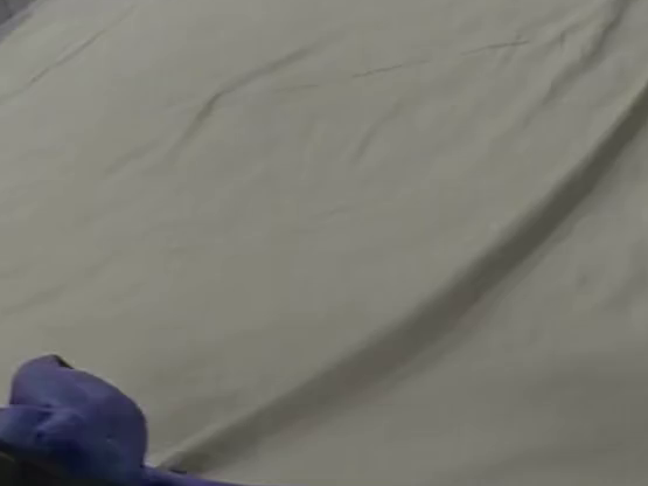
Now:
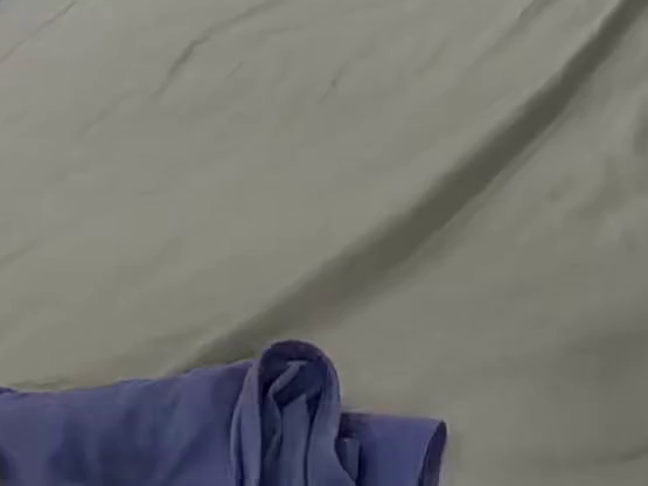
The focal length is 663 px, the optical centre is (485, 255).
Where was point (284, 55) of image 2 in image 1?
[311, 113]
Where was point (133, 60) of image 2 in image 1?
[158, 105]
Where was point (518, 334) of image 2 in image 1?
[548, 420]
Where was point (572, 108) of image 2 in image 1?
[601, 188]
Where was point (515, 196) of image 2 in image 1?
[545, 279]
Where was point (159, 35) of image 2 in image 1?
[184, 81]
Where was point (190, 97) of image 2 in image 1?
[217, 150]
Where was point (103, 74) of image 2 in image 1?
[126, 117]
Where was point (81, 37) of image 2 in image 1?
[103, 76]
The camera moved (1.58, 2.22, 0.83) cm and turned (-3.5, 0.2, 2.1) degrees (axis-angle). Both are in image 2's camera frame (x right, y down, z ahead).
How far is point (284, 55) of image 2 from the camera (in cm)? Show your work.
Match in image 1: (311, 113)
Lens distortion: too large to triangulate
Depth by eye: about 55.5 cm
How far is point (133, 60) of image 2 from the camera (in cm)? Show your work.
Match in image 1: (158, 105)
Lens distortion: too large to triangulate
Depth by eye: about 64.7 cm
